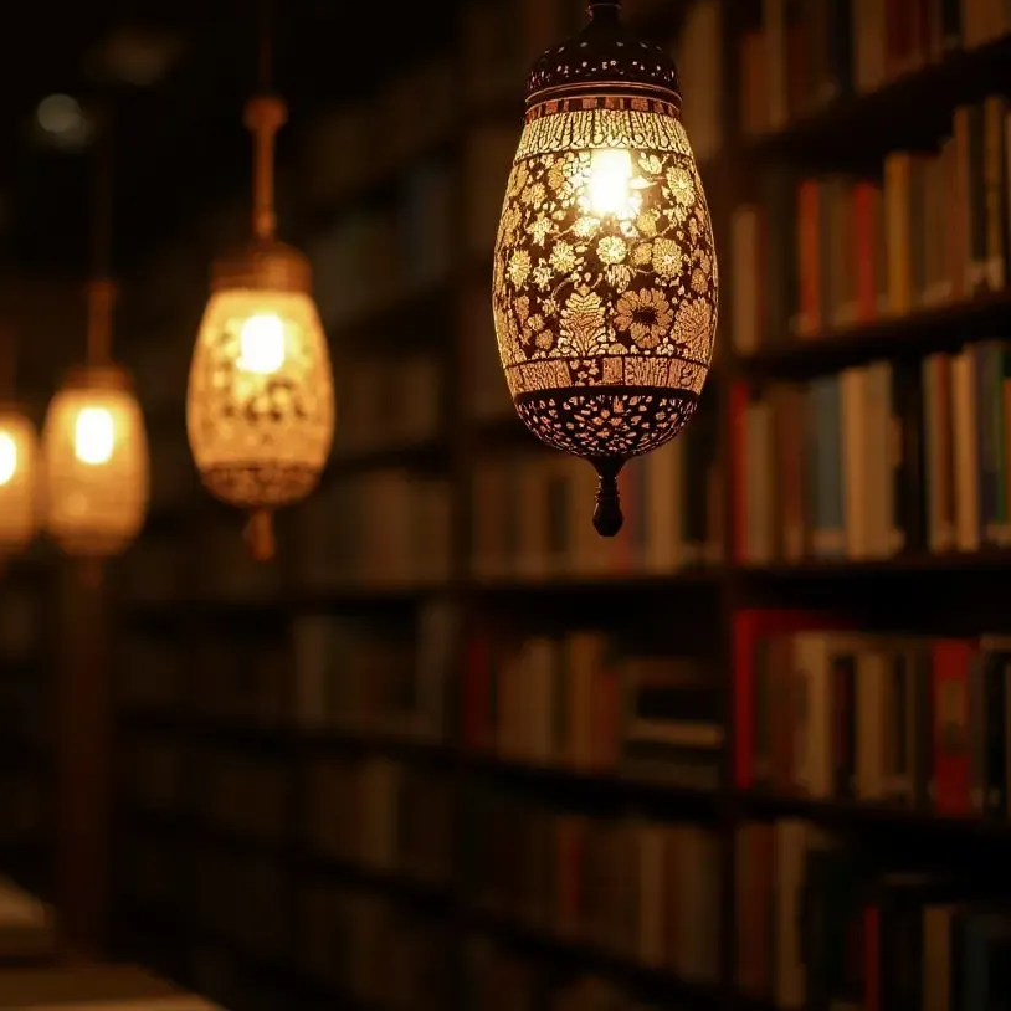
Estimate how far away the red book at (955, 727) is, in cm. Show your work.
Edges: (952, 639), (952, 814)
True size ≈ 25.5 cm
Size in pixels = 814 − 639 = 175 px
Focal length ≈ 1670 px
Depth = focal length × true size ÷ size in pixels = 1670 × 25.5 ÷ 175 = 243.3 cm
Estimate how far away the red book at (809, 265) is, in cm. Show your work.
Edges: (808, 179), (810, 334)
True size ≈ 25.9 cm
Size in pixels = √((810 − 808)² + (334 − 179)²) = 155 px
Depth = focal length × true size ÷ size in pixels = 1670 × 25.9 ÷ 155 = 279.1 cm
